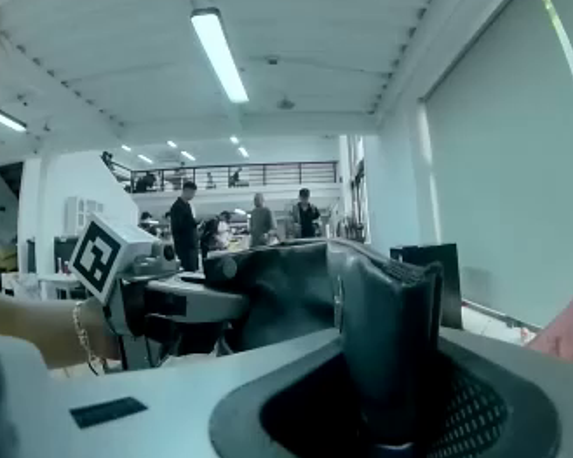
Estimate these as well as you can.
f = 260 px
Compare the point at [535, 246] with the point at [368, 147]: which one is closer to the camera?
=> Between the point at [535, 246] and the point at [368, 147], the one that comes first in depth is the point at [535, 246].
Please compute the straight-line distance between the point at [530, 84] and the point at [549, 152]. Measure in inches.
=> The straight-line distance between the point at [530, 84] and the point at [549, 152] is 17.2 inches.
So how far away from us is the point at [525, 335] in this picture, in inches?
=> The distance between the lens and the point at [525, 335] is 43.8 inches.
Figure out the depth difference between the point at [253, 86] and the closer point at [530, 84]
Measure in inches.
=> Along the viewing axis, the point at [253, 86] lies beyond the point at [530, 84] by 77.2 inches.
